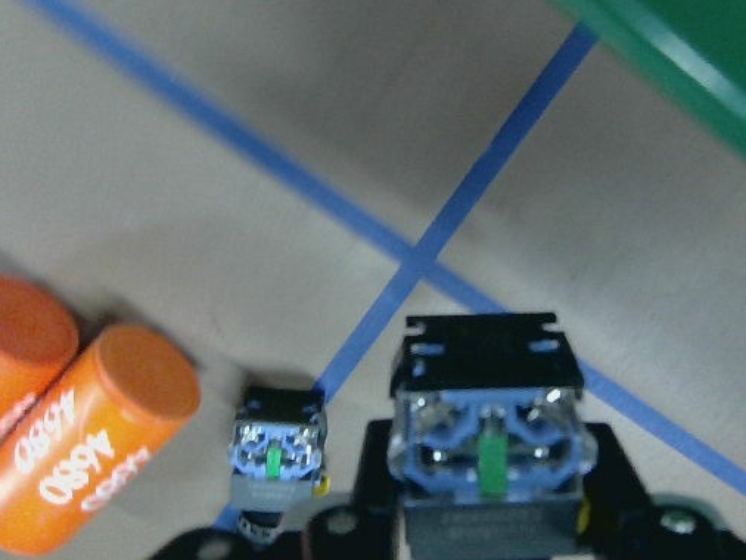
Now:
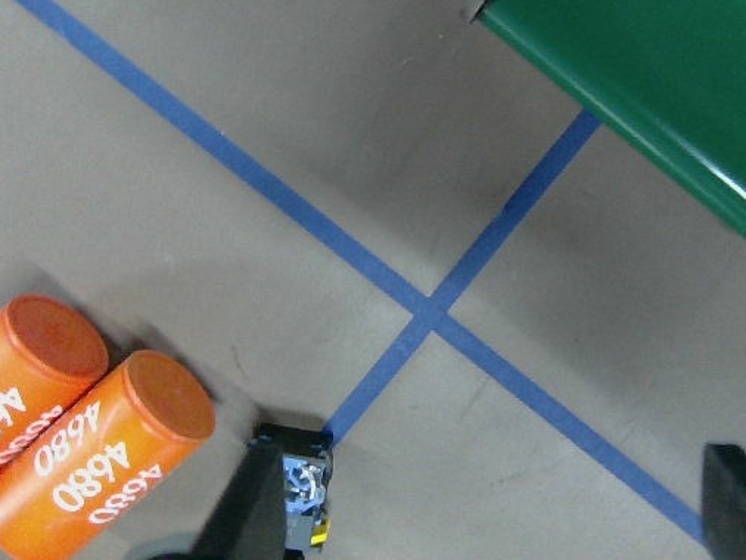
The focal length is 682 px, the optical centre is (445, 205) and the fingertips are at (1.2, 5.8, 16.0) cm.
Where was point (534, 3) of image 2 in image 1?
out of view
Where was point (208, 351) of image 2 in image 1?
[184, 317]
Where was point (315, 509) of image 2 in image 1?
[313, 473]
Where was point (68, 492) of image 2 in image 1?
[54, 486]
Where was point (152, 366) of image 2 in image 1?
[125, 344]
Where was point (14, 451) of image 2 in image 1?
out of view
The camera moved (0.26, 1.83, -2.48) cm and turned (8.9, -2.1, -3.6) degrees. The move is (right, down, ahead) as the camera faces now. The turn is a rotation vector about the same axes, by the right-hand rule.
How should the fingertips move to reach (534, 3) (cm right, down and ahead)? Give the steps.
In image 1: out of view, so can't triangulate
Estimated depth ≈ 21.5 cm
Right of the camera = (x − centre x) × depth ÷ focal length = (534 − 445) × 21.5 ÷ 682 = 2.8 cm
Down from the camera = (y − centre y) × depth ÷ focal length = (3 − 205) × 21.5 ÷ 682 = -6.4 cm
From the fingertips = (right, down, depth) − fingertips = (2.8, -6.4, 21.5) − (1.2, 5.8, 16.0) = (1.6, -12.2, 5.5) cm
Between the fingers? no
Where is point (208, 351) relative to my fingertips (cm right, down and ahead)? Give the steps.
In image 1: (184, 317)
Lens distortion: small
With the camera's turn undone = (184, 317) rotated by (-8.9, 2.1, 3.6) degrees = (193, 411)
Disparity in y = 411 − 351 = 60 px
Pixels from centre = 411 − 205 = 206 px
Depth = (focal length × move down − pixels from centre × move ahead) ÷ disparity = (682 × 1.83 − 206 × (-2.48)) ÷ 60 = (1248.06 − (-510.88)) ÷ 60 = 1758.94 ÷ 60 = 29.3 cm
Right of the camera = (x − centre x) × depth ÷ focal length = (208 − 445) × 29.3 ÷ 682 = -10.2 cm
Down from the camera = (y − centre y) × depth ÷ focal length = (351 − 205) × 29.3 ÷ 682 = 6.3 cm
From the fingertips = (right, down, depth) − fingertips = (-10.2, 6.3, 29.3) − (1.2, 5.8, 16.0) = (-11.4, 0.5, 13.3) cm
Between the fingers? no
